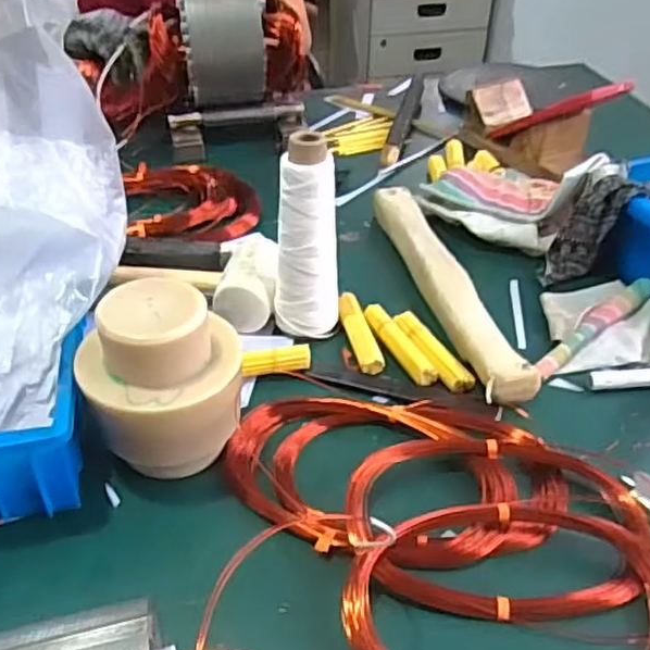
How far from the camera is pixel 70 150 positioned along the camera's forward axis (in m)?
0.541

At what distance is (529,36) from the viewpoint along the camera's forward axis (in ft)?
7.973

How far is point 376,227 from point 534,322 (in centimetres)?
22.4

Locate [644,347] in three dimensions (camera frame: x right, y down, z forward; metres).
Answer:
(0.279, 0.021, 0.628)

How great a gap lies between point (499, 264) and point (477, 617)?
418mm

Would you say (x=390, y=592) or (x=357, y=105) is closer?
(x=390, y=592)

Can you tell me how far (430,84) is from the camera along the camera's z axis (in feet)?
3.713

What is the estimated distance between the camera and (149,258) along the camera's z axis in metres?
0.706

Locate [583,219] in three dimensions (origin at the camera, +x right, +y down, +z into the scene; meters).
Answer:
(0.253, -0.101, 0.720)

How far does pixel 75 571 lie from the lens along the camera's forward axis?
1.474 feet

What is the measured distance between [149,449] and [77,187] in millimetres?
205

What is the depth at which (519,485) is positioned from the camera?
511mm

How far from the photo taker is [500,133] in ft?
3.126

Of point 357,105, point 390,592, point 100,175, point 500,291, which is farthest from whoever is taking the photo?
point 357,105

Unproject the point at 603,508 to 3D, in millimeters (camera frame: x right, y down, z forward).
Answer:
(197, 130, 491)

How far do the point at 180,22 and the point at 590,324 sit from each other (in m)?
0.621

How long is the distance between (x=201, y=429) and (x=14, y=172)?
217 millimetres

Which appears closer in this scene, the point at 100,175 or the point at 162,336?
the point at 162,336

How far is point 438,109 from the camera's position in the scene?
3.633 ft

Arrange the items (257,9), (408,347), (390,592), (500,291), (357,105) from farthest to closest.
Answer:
(357,105)
(257,9)
(500,291)
(408,347)
(390,592)

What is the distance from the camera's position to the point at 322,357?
2.025 ft

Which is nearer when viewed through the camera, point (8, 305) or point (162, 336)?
point (162, 336)

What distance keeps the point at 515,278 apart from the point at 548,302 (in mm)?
59
